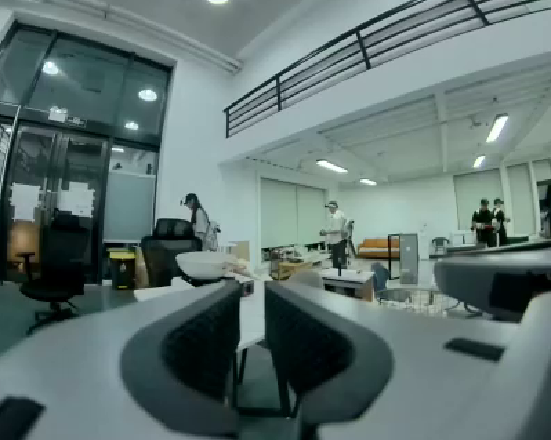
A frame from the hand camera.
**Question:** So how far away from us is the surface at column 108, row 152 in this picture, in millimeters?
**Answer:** 2656 mm

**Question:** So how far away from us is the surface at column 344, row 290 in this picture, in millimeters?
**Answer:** 2393 mm

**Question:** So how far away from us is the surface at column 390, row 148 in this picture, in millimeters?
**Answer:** 3756 mm

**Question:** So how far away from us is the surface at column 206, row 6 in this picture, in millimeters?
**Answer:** 2355 mm

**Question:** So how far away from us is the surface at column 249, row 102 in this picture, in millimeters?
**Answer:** 3362 mm

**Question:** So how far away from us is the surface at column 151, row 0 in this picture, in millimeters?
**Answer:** 1947 mm

